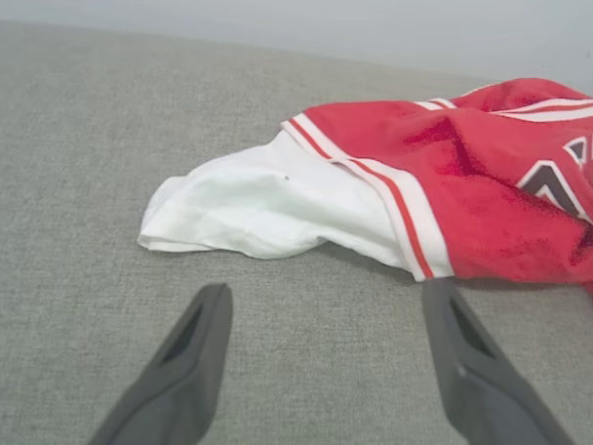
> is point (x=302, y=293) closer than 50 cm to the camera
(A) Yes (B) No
(A)
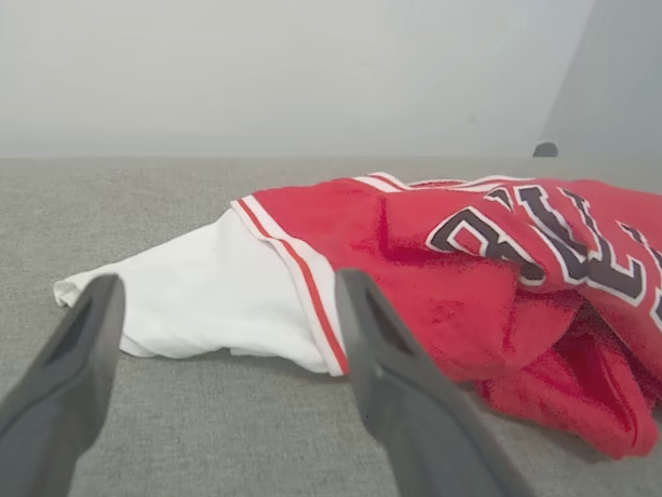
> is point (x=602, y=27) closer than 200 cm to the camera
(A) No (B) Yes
(B)
